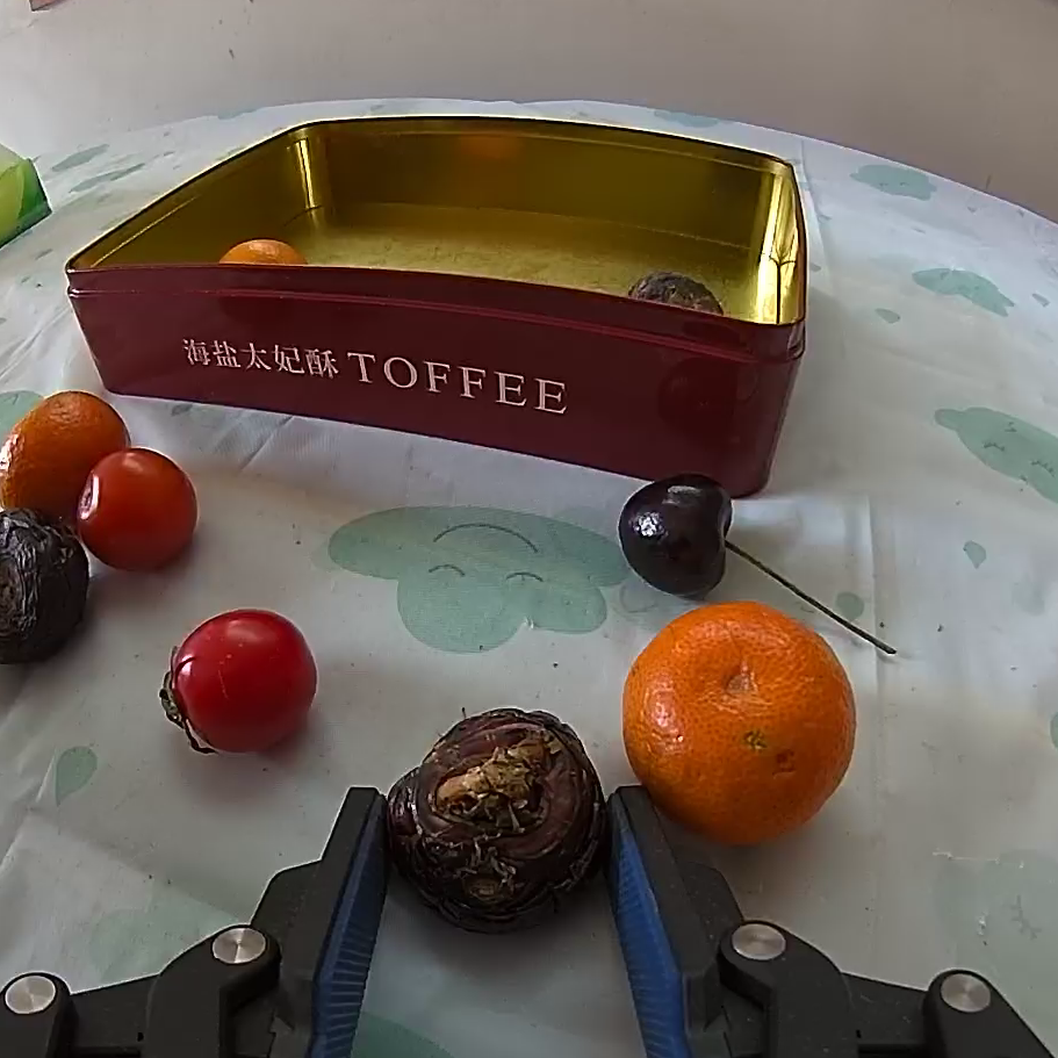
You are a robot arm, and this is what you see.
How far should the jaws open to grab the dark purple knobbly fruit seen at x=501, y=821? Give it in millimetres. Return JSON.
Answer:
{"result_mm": 36}
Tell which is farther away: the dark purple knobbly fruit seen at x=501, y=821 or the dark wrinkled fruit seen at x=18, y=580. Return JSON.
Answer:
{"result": "dark wrinkled fruit"}
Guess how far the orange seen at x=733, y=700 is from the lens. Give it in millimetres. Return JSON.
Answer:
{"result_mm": 108}
